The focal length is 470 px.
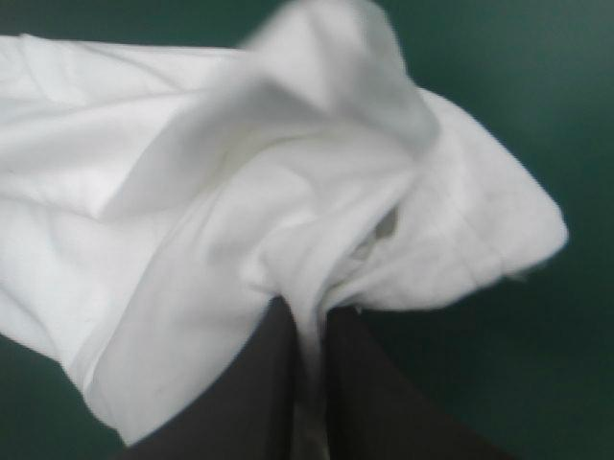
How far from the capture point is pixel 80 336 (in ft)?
0.580

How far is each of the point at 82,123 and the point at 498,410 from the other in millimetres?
163

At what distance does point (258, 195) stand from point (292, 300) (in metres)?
0.035

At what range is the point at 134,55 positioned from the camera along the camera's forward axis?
0.549ft

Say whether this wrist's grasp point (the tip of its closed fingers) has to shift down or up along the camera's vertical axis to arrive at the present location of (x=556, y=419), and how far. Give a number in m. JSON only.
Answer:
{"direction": "down", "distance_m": 0.028}

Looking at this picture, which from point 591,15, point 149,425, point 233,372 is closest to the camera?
point 233,372

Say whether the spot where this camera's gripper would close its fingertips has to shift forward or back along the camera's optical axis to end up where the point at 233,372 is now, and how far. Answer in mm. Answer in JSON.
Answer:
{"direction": "back", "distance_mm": 39}

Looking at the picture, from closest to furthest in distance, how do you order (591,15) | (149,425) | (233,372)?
(233,372)
(591,15)
(149,425)

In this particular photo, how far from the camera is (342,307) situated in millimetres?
112

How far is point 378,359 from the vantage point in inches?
3.48

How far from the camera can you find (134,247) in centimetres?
16.8

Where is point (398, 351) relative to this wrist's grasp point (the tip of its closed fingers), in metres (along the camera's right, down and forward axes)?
(0.029, 0.015, 0.033)

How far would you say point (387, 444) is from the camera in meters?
0.062

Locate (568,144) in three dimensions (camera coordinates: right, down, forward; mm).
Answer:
(67, -16, 123)

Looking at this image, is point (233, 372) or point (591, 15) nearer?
point (233, 372)

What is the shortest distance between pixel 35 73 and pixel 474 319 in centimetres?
18.1

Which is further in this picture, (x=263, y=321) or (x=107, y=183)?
(x=107, y=183)

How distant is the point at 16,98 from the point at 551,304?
7.82 inches

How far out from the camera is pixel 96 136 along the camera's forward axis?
0.166 m

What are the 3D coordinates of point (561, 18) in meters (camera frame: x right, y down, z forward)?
(0.064, -0.047, 0.120)

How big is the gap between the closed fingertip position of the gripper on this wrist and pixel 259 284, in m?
0.023

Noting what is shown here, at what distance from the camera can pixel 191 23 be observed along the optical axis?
0.581 feet

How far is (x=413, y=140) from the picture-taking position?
0.414 ft

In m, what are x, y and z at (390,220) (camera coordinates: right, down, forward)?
(0.022, 0.003, 0.124)

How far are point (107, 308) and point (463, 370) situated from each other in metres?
0.123

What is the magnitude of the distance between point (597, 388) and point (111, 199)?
15.9 cm

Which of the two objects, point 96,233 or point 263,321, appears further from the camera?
point 96,233
